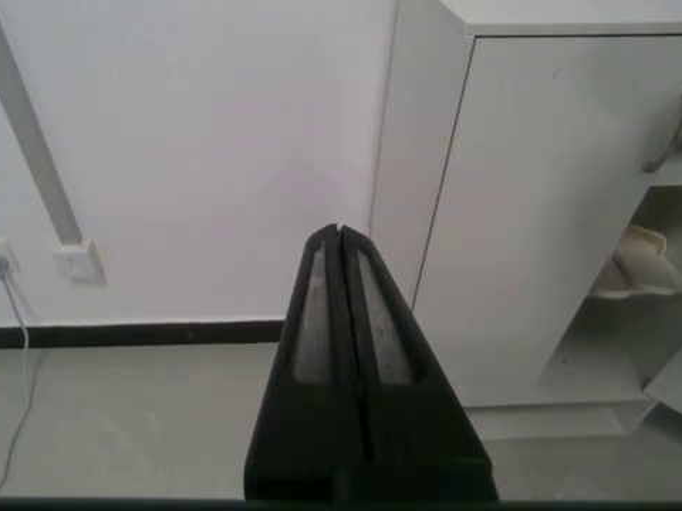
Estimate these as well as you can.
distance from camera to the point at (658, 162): 49.2 cm
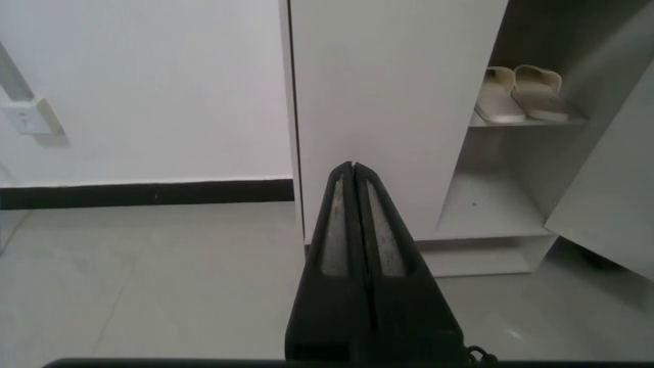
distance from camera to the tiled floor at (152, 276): 69.1 cm
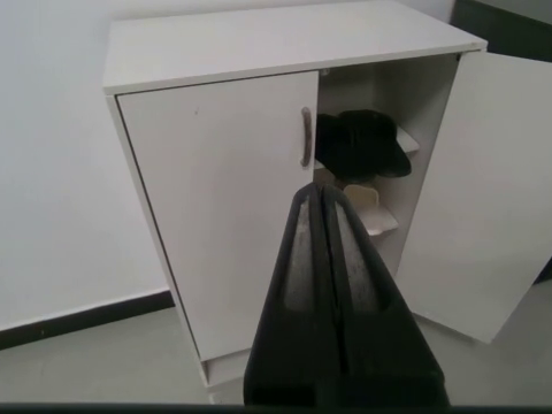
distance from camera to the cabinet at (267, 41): 47.7 cm
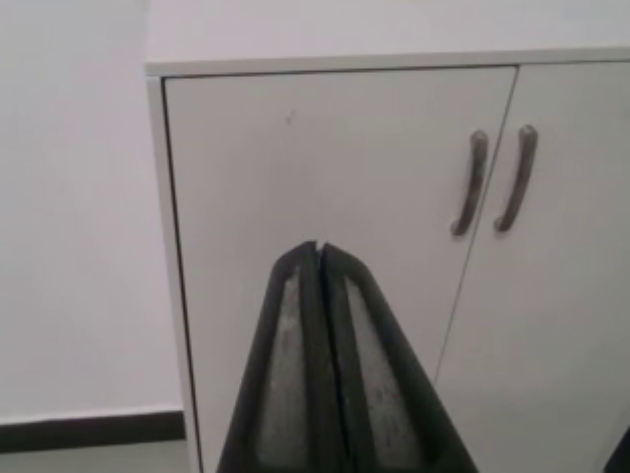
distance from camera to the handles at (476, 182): 48.5 cm
